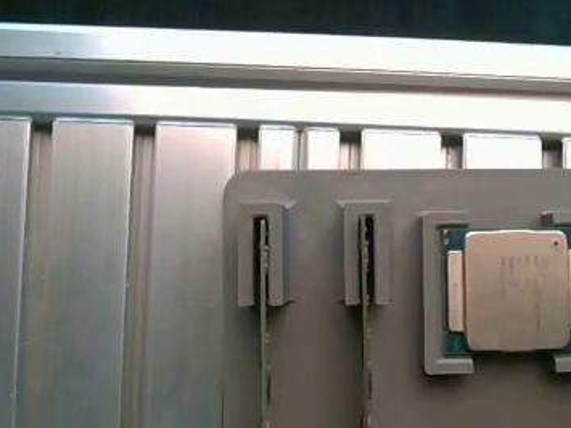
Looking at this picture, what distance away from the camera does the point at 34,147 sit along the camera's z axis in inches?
10.26

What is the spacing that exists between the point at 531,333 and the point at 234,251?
0.114m

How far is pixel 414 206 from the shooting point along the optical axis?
236mm

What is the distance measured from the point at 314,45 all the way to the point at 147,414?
157 millimetres

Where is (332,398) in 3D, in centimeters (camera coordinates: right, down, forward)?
(1.7, 6.8, 23.1)

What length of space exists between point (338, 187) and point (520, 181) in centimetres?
7.0

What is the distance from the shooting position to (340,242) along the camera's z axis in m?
0.237

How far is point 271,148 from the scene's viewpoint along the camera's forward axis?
251 millimetres

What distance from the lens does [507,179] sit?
9.27 inches

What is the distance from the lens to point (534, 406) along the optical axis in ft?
0.739

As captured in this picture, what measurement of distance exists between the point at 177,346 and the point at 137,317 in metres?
0.019

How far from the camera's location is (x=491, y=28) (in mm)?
1102

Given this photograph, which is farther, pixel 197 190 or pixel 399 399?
pixel 197 190

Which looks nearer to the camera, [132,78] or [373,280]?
[373,280]

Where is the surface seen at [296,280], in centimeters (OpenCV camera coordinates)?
(0.5, 2.5, 23.7)

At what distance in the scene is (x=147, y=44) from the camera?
0.258m

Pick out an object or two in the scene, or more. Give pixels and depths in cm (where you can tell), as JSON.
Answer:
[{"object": "processor", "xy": [520, 290], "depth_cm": 21.6}, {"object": "ram", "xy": [369, 343]}]
